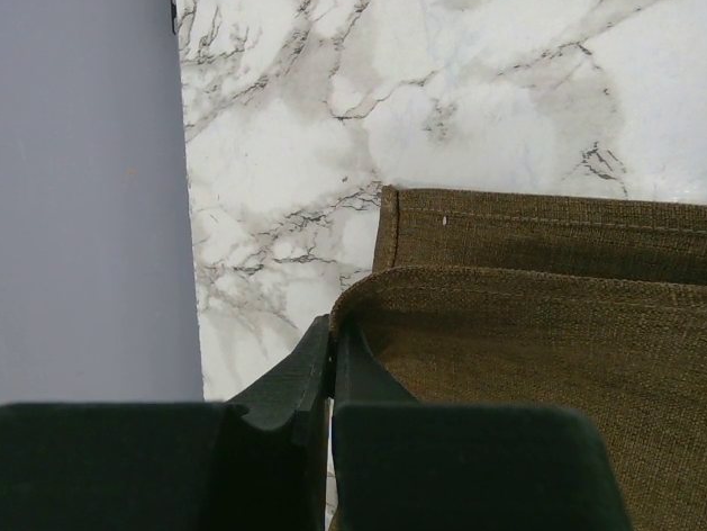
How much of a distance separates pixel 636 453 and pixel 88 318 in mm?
323

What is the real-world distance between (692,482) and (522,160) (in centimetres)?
11.6

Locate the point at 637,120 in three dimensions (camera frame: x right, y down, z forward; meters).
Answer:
(0.086, -0.044, 0.131)

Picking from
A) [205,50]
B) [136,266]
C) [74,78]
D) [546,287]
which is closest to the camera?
[546,287]

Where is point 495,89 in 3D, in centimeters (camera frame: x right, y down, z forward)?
(5.1, -6.3, 15.7)

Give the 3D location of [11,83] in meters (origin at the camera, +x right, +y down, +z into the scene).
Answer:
(-0.205, -0.109, 0.264)

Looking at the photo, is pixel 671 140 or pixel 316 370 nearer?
pixel 316 370

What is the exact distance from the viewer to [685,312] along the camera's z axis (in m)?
0.13

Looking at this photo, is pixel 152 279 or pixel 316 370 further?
pixel 152 279

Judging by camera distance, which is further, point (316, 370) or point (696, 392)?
point (696, 392)

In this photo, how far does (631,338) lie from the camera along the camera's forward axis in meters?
0.14

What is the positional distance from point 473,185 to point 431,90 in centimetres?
4.2

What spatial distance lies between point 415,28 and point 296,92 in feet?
0.23

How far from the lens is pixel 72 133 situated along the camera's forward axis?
289 millimetres

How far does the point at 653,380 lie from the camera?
13.7cm

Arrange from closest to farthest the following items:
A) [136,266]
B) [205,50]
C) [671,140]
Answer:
1. [671,140]
2. [205,50]
3. [136,266]

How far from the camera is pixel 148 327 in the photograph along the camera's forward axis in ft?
1.11

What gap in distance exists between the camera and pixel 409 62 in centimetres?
17.8

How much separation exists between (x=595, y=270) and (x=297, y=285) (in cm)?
14.7

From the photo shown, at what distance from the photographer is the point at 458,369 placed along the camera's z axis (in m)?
0.18

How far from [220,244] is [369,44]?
0.15 m

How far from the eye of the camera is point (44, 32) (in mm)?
274

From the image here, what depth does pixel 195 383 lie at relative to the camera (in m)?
0.37
